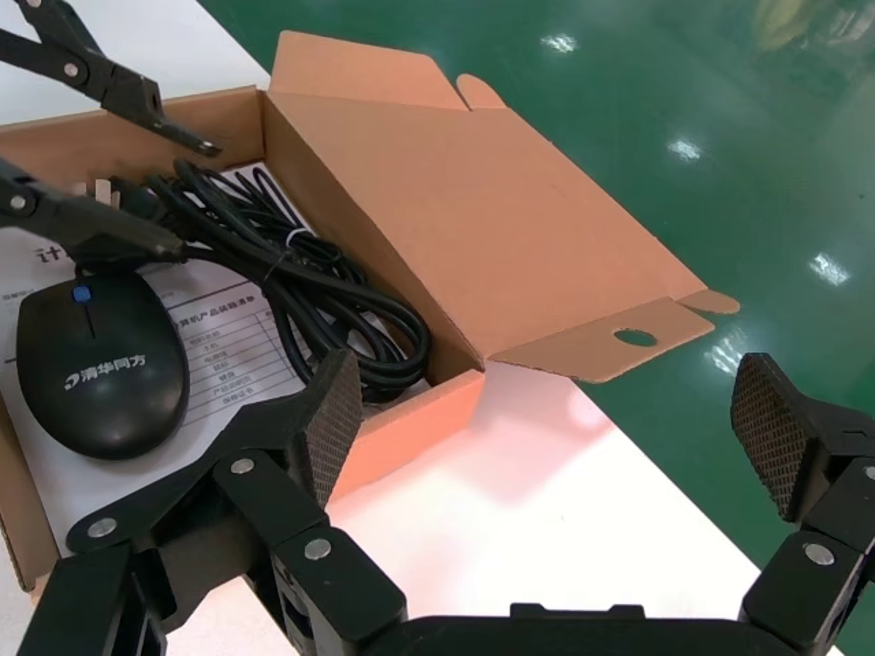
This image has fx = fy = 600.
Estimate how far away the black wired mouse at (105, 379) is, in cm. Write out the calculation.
Physical size: about 8.1 cm
Endpoints: (80, 279), (125, 458)
Size in pixels = sqrt((125 - 80)^2 + (458 - 279)^2) = 185 px
Depth = focal length * physical size / size in pixels = 600 * 8.1 / 185 = 26.3 cm
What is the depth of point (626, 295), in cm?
36.6
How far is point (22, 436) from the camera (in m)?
0.250
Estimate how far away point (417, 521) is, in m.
0.281
